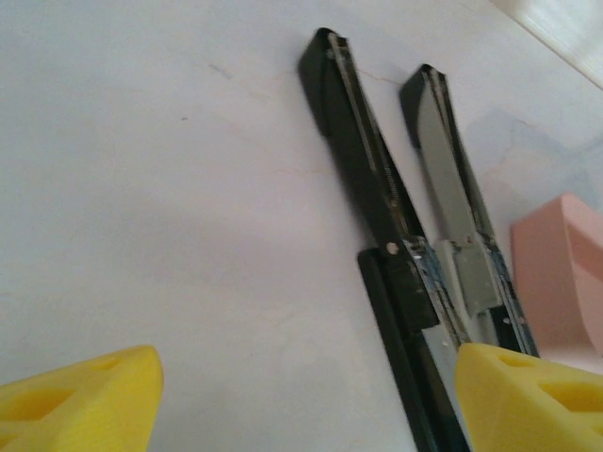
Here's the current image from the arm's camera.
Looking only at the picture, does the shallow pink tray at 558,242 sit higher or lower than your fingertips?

higher

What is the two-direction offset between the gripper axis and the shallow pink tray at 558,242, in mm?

right by 170 mm; down by 45 mm

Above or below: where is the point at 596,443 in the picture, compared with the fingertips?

below

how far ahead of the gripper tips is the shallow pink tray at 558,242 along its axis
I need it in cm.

15.0 cm

